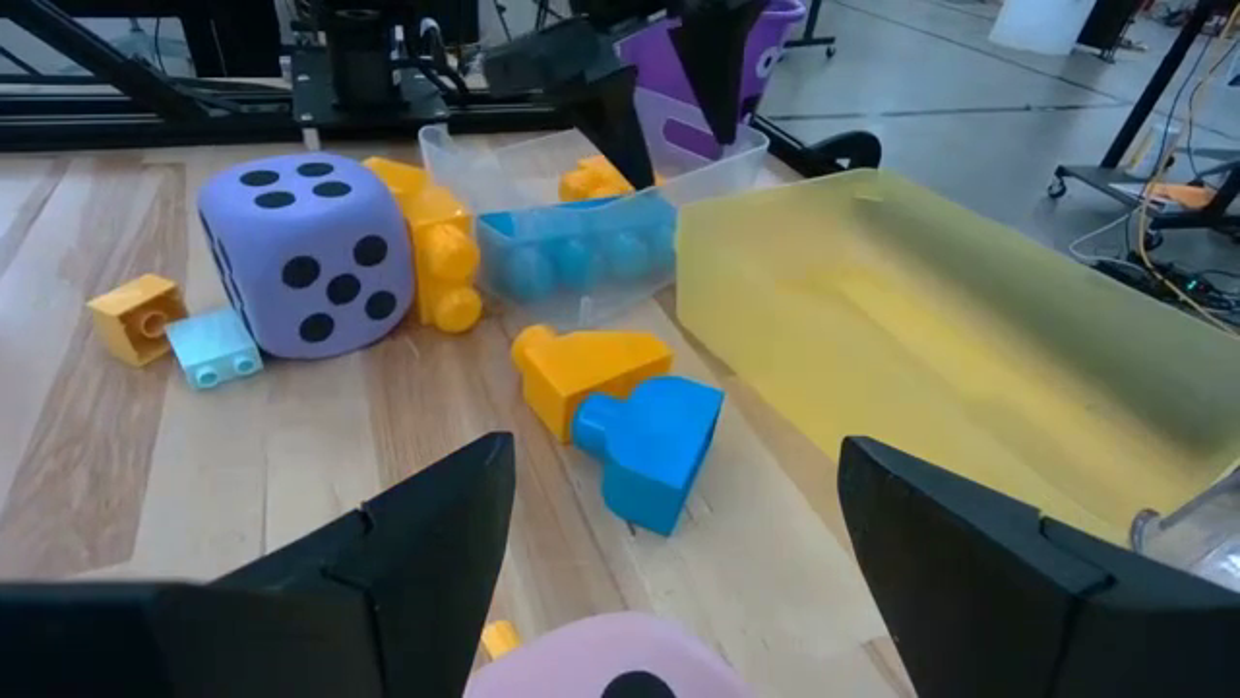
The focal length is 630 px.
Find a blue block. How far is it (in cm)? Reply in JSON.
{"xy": [650, 450], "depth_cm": 25.6}
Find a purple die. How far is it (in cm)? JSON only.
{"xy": [310, 253], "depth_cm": 28.4}
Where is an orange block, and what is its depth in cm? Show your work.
Location: (580, 369)
Opposite edges: (525, 401), (624, 330)
Size in the image = sqrt((624 - 525)^2 + (401 - 330)^2) = 122 px
Real size ≈ 5.9 cm
Distance = focal length * real size / size in the image = 630 * 5.9 / 122 = 30.5 cm
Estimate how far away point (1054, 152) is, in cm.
331.9
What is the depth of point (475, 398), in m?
0.314
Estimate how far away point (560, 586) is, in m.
0.238
